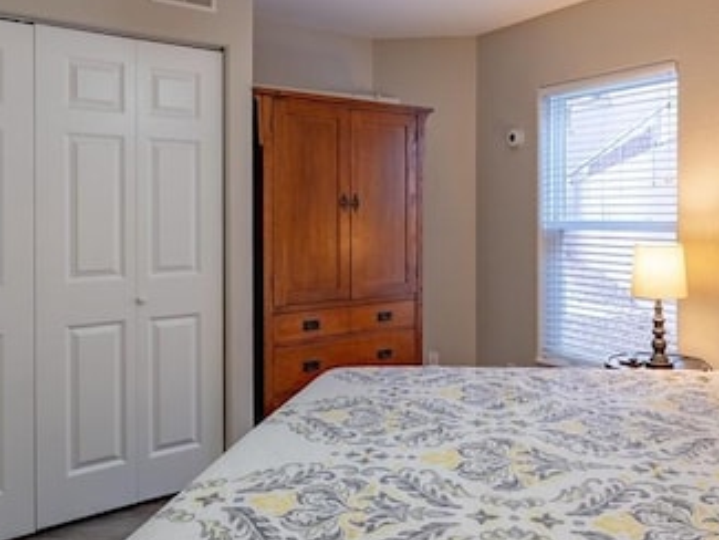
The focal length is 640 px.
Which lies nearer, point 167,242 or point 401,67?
point 167,242

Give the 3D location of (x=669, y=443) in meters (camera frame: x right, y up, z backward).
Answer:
(0.76, -0.42, -1.51)

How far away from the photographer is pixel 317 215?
3205mm

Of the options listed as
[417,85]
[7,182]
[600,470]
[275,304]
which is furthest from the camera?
[417,85]

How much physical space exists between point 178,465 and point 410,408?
164 cm

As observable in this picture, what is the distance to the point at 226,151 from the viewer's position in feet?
10.0

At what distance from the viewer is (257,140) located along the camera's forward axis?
10.1 feet

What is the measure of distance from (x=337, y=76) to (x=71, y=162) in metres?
1.83

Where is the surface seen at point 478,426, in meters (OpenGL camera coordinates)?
(0.32, -0.41, -1.70)

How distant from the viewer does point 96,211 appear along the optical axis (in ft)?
9.31

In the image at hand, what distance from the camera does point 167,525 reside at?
4.10 feet

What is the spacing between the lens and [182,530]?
123 cm

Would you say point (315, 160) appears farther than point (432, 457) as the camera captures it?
Yes

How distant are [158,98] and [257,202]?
64 cm

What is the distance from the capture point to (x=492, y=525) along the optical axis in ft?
3.83

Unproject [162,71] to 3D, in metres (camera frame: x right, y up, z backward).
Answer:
(-0.86, 0.90, -2.91)

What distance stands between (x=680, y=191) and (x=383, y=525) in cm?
236

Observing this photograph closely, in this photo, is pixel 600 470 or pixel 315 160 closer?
pixel 600 470

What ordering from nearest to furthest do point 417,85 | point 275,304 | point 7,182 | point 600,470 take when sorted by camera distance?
point 600,470 → point 7,182 → point 275,304 → point 417,85

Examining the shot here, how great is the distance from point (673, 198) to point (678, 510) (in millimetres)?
2126

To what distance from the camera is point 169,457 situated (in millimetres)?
3086

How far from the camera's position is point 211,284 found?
309 cm

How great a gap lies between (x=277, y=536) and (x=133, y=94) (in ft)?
7.37
